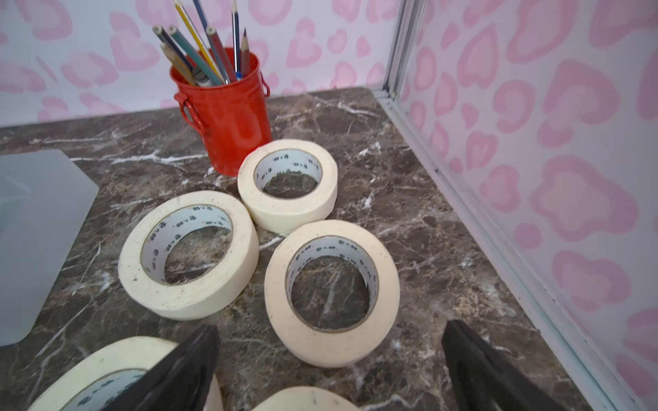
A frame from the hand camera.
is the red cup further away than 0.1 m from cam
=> Yes.
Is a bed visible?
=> No.
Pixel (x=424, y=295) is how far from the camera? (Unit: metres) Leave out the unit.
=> 0.228
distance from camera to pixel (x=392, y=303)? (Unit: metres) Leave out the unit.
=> 0.187
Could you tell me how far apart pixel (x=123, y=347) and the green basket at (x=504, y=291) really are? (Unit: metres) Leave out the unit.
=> Green basket not visible.
